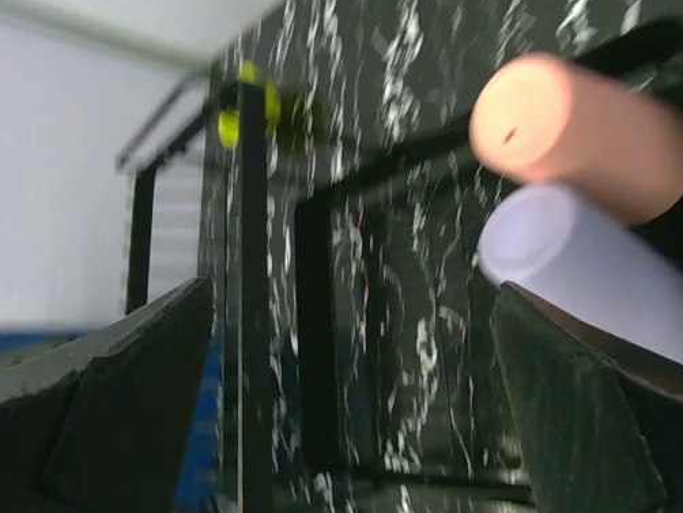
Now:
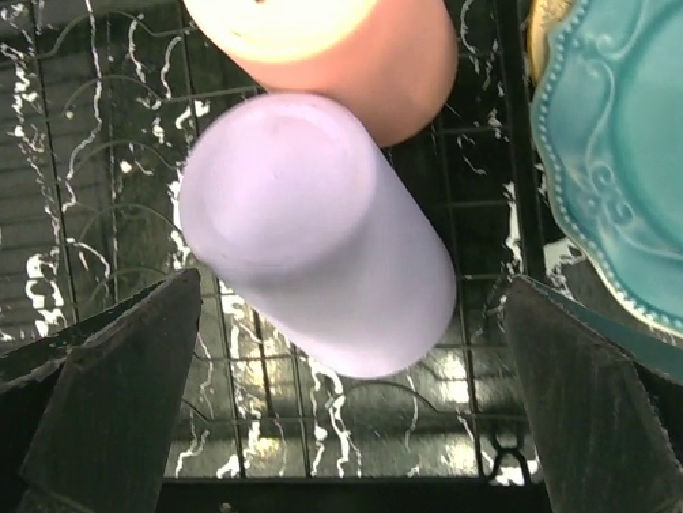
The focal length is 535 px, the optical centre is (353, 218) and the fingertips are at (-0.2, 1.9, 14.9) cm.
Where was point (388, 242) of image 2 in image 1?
[596, 259]
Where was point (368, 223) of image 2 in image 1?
[574, 244]
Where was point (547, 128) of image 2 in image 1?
out of view
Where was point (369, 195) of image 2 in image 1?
[572, 227]
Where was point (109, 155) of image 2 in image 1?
[465, 255]
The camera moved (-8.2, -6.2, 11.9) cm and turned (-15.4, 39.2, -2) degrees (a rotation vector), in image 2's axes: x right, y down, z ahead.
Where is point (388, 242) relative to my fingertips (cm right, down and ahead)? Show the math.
Match in image 1: (596, 259)
Lens distortion: small
Without the rotation = (596, 259) rotated by (15.4, -39.2, 2) degrees = (212, 111)
Disparity in x = 212 - 388 = -176 px
Pixels from centre = 212 - 353 = -141 px
Depth = (focal length · move right - pixels from centre · move ahead) / disparity = (535 · (-8.2) - (-141) · 11.9) / (-176) = (-4387 - (-1677.9)) / (-176) = -2709.1 / (-176) = 15.4 cm
Right of the camera = (x - centre x) · depth / focal length = (388 - 353) · 15.4 / 535 = 1.0 cm
Down from the camera = (y - centre y) · depth / focal length = (242 - 218) · 15.4 / 535 = 0.7 cm
Offset = (right, down, depth) - fingertips = (1.0, 0.7, 15.4) - (-0.2, 1.9, 14.9) = (1.2, -1.2, 0.5) cm
Would closing now pinch that exact spot? maybe
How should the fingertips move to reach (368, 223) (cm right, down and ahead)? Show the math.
Match in image 1: (574, 244)
Lens distortion: small
Without the rotation = (574, 244) rotated by (15.4, -39.2, 2) degrees = (192, 95)
Disparity in x = 192 - 368 = -176 px
Pixels from centre = 192 - 353 = -161 px
Depth = (focal length · move right - pixels from centre · move ahead) / disparity = (535 · (-8.2) - (-161) · 11.9) / (-176) = (-4387 - (-1915.9)) / (-176) = -2471.1 / (-176) = 14.0 cm
Right of the camera = (x - centre x) · depth / focal length = (368 - 353) · 14.0 / 535 = 0.4 cm
Down from the camera = (y - centre y) · depth / focal length = (223 - 218) · 14.0 / 535 = 0.1 cm
Offset = (right, down, depth) - fingertips = (0.4, 0.1, 14.0) - (-0.2, 1.9, 14.9) = (0.6, -1.8, -0.9) cm
Would closing now pinch that exact spot? no
